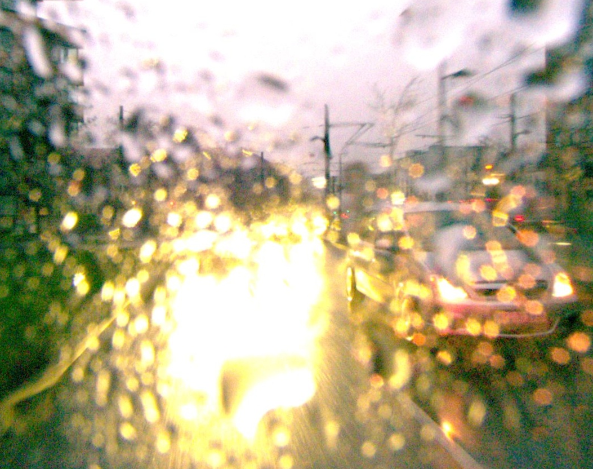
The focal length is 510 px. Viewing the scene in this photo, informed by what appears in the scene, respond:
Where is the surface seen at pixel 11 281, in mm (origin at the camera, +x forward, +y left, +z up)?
(10435, 6287, -1046)

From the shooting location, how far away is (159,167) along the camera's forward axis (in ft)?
133

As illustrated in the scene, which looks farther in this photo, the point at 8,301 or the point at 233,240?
the point at 233,240

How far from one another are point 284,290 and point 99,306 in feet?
13.5

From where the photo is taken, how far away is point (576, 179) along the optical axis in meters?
59.3

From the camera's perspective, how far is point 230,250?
15984 millimetres

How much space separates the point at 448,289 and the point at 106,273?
333 inches

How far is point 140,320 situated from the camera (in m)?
7.85

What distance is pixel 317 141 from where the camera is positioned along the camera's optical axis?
3317 cm

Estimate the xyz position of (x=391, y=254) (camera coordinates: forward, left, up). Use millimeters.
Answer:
(7136, -1191, -250)

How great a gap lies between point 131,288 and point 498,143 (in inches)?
1045

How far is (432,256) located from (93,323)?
461 centimetres

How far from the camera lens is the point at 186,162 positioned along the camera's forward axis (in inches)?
1725

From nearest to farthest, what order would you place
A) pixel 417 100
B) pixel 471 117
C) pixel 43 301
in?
pixel 43 301
pixel 417 100
pixel 471 117

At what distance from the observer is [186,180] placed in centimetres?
4259

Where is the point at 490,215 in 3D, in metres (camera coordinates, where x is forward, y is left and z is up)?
(45.49, -15.38, 1.70)

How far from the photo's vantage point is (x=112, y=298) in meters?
8.86

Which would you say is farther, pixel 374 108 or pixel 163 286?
pixel 374 108

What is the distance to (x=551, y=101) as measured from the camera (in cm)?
6272

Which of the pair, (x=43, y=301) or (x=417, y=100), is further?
(x=417, y=100)

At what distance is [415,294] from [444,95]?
7.94 m

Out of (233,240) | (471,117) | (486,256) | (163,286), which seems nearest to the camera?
(486,256)

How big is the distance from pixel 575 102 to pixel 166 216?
162 ft
